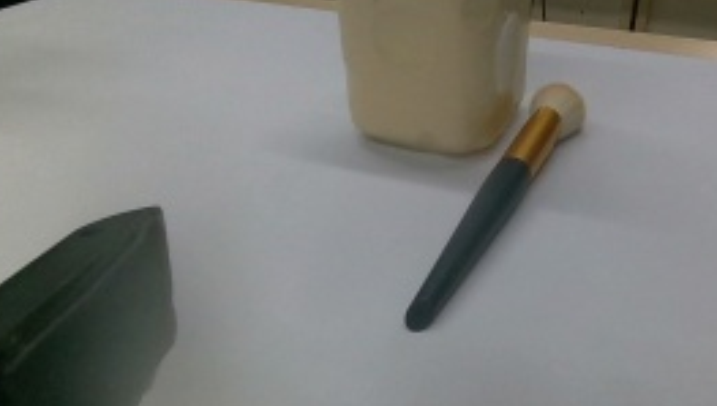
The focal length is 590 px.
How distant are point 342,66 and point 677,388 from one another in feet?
0.999

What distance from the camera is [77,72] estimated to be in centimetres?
44.9

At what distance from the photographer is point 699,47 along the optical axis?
1.465ft

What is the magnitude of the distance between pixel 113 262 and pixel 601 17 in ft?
5.131

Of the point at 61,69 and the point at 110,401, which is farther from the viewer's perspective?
the point at 61,69

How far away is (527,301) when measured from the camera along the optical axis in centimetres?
21.2

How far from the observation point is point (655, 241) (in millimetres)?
231

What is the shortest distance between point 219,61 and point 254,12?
0.122 metres

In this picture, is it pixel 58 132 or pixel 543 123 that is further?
pixel 58 132

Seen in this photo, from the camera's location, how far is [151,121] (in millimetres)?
367

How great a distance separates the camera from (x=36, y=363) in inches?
2.50

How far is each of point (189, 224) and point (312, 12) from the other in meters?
0.319

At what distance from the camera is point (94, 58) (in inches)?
18.63

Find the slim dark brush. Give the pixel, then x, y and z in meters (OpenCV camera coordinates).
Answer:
[492, 205], at (0.056, 0.001, 0.242)

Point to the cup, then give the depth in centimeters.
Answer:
[434,25], 25.7 centimeters

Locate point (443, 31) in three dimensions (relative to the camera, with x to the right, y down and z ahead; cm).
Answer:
(3.8, -7.6, 25.7)

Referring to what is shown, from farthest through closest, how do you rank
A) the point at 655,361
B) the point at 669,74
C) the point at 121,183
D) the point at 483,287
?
the point at 669,74 > the point at 121,183 > the point at 483,287 > the point at 655,361

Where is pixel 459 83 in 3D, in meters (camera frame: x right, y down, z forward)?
(0.047, -0.055, 0.268)

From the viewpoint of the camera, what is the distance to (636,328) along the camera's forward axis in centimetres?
19.6
